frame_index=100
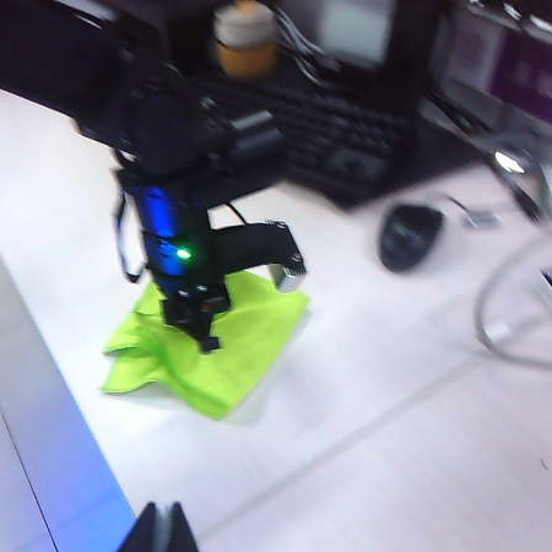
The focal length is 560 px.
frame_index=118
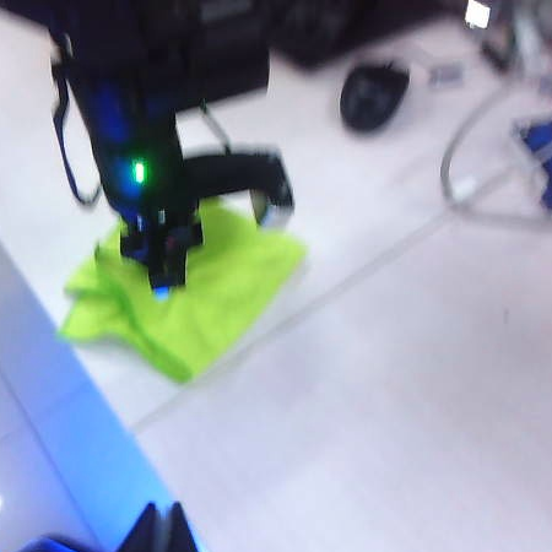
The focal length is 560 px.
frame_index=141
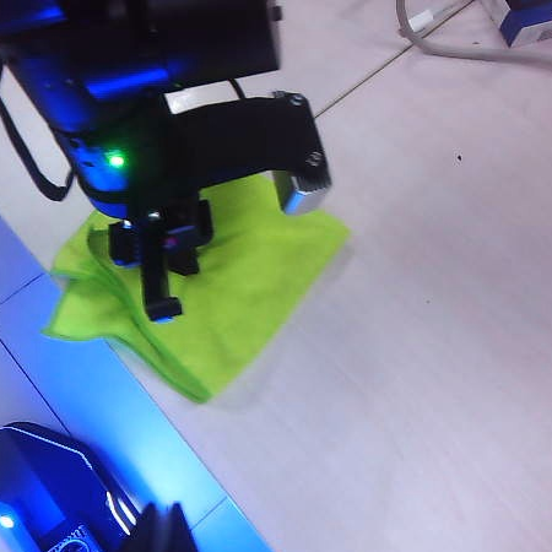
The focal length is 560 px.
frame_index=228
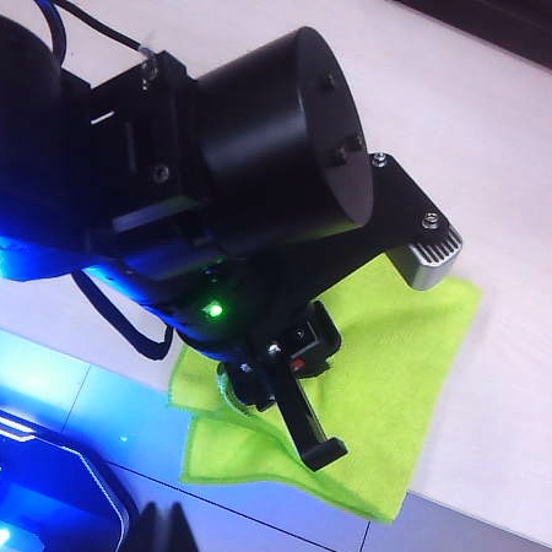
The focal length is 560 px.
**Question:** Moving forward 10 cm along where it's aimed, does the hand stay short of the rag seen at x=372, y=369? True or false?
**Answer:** True

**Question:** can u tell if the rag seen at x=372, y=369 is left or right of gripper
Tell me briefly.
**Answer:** Compared with the jaws, the rag seen at x=372, y=369 is off to the right.

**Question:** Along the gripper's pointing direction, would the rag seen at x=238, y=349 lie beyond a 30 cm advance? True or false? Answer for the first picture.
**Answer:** True

